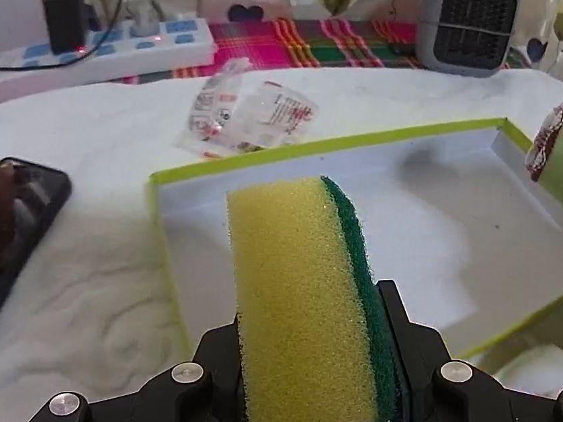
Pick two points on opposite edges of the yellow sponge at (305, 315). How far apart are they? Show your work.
Real size ≈ 2.9 cm
Endpoints: (238, 324), (381, 307)
Apparent size = √((381 - 238)² + (324 - 307)²) = 144 px
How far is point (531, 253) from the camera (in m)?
0.257
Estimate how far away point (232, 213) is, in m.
0.093
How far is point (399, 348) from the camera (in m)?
0.080
